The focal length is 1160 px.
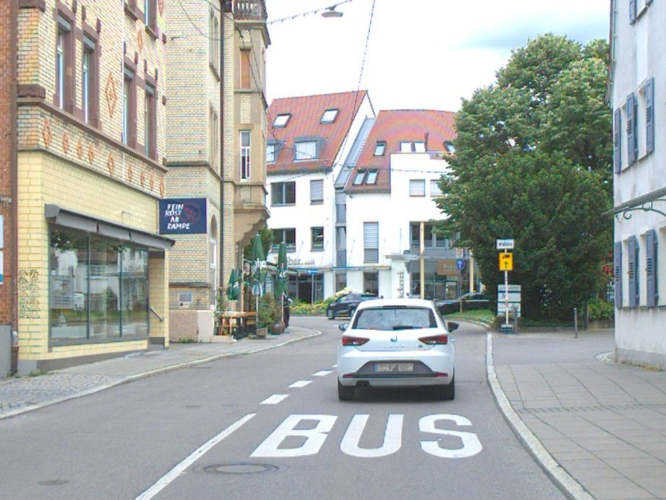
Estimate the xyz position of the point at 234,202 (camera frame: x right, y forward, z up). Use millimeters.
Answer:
(-3662, 42988, 1691)

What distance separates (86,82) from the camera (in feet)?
82.7

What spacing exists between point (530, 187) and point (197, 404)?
85.0 ft

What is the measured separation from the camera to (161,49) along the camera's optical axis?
104 feet

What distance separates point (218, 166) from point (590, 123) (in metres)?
19.9

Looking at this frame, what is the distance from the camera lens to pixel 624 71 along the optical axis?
24.5 meters

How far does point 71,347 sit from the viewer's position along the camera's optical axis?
23333 mm

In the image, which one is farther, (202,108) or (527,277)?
(527,277)

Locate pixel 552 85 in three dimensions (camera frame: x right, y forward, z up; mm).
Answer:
(10382, 55175, 7380)

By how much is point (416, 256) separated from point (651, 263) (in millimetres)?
52384

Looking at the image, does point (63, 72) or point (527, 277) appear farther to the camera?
point (527, 277)

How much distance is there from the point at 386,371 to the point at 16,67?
10.2 m

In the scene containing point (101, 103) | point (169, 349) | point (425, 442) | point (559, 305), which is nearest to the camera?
point (425, 442)

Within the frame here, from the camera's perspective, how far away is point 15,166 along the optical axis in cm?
2196

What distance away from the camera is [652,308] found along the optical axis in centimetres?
2163

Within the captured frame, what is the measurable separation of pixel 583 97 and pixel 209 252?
73.8ft

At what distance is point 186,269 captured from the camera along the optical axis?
37.9m

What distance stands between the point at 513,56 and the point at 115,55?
3647cm

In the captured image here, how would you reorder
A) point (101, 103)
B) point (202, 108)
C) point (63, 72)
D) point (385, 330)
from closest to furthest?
point (385, 330), point (63, 72), point (101, 103), point (202, 108)

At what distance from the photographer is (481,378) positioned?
21.7 m

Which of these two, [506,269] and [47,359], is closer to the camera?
[47,359]

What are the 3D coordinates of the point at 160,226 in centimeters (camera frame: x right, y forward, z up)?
(-460, 3083, 59)

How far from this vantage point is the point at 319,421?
14413 millimetres
